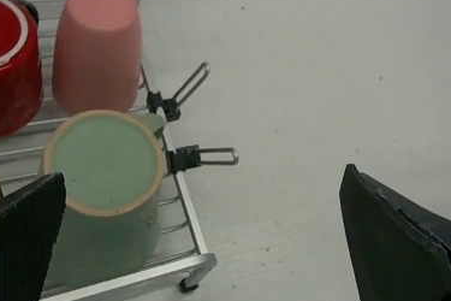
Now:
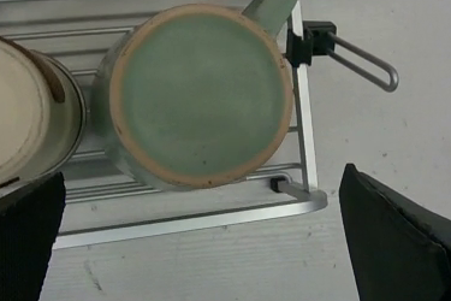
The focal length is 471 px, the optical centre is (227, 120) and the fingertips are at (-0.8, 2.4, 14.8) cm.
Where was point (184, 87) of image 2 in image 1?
[92, 157]
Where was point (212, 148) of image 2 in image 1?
[115, 191]
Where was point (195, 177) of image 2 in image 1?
[106, 210]
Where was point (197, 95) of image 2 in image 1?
[101, 161]
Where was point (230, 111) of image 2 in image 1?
[124, 168]
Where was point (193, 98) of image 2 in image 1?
[98, 163]
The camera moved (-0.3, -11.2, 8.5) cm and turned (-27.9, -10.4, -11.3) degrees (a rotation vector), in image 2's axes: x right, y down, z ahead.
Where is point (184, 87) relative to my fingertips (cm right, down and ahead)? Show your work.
Same point in image 1: (92, 157)
Lens distortion: small
Without the rotation = (92, 157) rotated by (27.9, 10.4, 11.3) degrees = (193, -101)
Shift in y = -101 − 87 = -188 px
Pixels from centre = -101 − 120 = -221 px
Depth = (focal length × move down − pixels from centre × move ahead) ÷ shift = (471 × (-11.2) − (-221) × 8.5) ÷ (-188) = (-5275.2 − (-1878.5)) ÷ (-188) = -3396.7 ÷ (-188) = 18.1 cm
Right of the camera = (x − centre x) × depth ÷ focal length = (184 − 227) × 18.1 ÷ 471 = -1.7 cm
Down from the camera = (y − centre y) × depth ÷ focal length = (87 − 120) × 18.1 ÷ 471 = -1.3 cm
From the fingertips = (right, down, depth) − fingertips = (-1.7, -1.3, 18.1) − (-0.8, 2.4, 14.8) = (-0.9, -3.7, 3.3) cm
Between the fingers? no
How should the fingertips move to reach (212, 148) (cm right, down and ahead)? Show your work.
Same point in image 1: (115, 191)
Lens distortion: small
Without the rotation = (115, 191) rotated by (27.9, 10.4, 11.3) degrees = (211, -59)
Shift in y = -59 − 148 = -207 px
Pixels from centre = -59 − 120 = -179 px
Depth = (focal length × move down − pixels from centre × move ahead) ÷ shift = (471 × (-11.2) − (-179) × 8.5) ÷ (-207) = (-5275.2 − (-1521.5)) ÷ (-207) = -3753.7 ÷ (-207) = 18.1 cm
Right of the camera = (x − centre x) × depth ÷ focal length = (212 − 227) × 18.1 ÷ 471 = -0.6 cm
Down from the camera = (y − centre y) × depth ÷ focal length = (148 − 120) × 18.1 ÷ 471 = 1.1 cm
From the fingertips = (right, down, depth) − fingertips = (-0.6, 1.1, 18.1) − (-0.8, 2.4, 14.8) = (0.2, -1.3, 3.3) cm
Between the fingers? no
